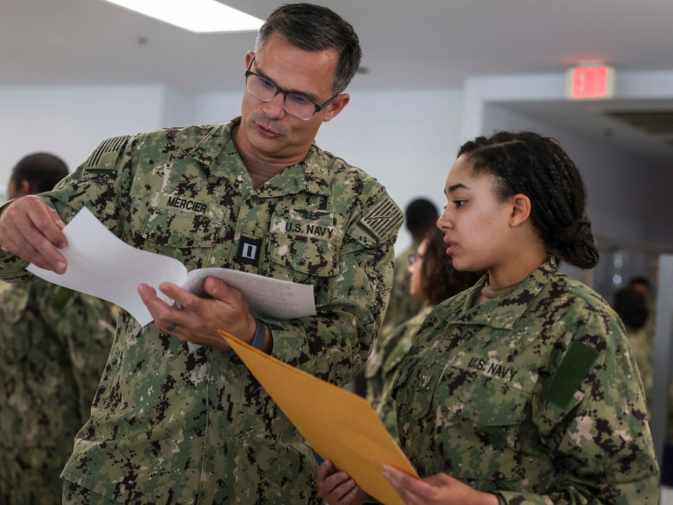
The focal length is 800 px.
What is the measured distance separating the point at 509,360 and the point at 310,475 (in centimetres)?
55

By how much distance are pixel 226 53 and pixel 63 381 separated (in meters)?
3.94

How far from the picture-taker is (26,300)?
2.96 metres

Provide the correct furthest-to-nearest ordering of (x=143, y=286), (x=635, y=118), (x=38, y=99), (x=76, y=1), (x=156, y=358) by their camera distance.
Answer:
(x=38, y=99) > (x=635, y=118) > (x=76, y=1) > (x=156, y=358) > (x=143, y=286)

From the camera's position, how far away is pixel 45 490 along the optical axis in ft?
10.0

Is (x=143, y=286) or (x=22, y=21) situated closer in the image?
(x=143, y=286)

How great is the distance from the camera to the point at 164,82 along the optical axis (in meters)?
7.76

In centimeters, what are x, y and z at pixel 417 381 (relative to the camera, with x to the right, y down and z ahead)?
(15, 24, 148)

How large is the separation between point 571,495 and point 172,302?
706mm

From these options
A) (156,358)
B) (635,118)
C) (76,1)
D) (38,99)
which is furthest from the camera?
(38,99)

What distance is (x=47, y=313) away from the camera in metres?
2.93

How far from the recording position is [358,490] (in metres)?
1.46

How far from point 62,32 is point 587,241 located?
5.53 m

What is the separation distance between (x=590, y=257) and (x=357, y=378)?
418 cm

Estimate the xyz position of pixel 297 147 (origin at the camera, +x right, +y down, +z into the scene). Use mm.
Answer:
(-83, -222, 1689)

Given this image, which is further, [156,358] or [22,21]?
[22,21]

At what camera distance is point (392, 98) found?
24.6 ft

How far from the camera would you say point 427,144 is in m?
7.37

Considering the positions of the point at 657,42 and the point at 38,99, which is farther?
the point at 38,99

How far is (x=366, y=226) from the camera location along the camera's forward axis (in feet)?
5.41

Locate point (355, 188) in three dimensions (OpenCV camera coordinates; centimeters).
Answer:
(4, -14, 170)

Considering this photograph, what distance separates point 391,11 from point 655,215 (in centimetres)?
670

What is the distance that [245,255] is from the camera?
1.60 meters
